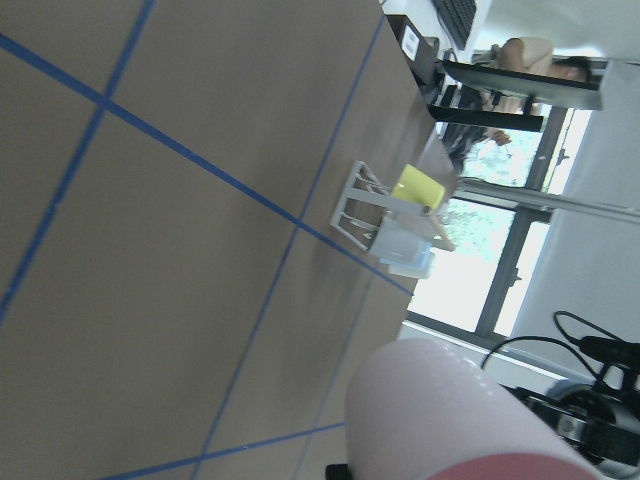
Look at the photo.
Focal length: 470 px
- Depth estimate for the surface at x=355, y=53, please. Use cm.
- 77.5 centimetres
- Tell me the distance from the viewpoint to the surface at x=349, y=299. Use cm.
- 104.1 centimetres
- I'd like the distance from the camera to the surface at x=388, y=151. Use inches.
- 39.3 inches
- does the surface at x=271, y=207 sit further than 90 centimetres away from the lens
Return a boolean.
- False
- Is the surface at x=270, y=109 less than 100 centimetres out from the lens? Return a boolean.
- True
